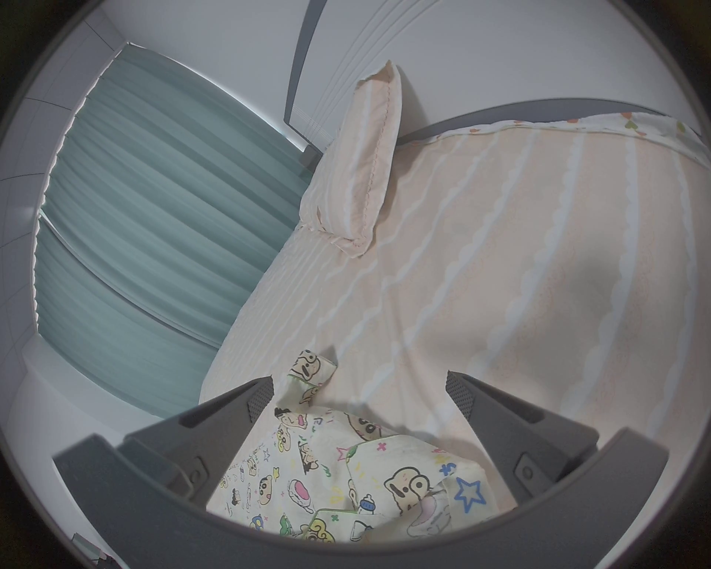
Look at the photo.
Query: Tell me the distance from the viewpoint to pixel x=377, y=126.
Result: approximately 33.3 centimeters
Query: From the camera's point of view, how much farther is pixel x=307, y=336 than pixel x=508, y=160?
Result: approximately 15.3 centimeters
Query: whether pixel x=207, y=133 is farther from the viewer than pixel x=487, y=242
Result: yes
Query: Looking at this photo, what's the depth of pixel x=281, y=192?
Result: approximately 132.5 centimeters
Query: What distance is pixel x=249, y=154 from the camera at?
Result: approximately 110.4 centimeters
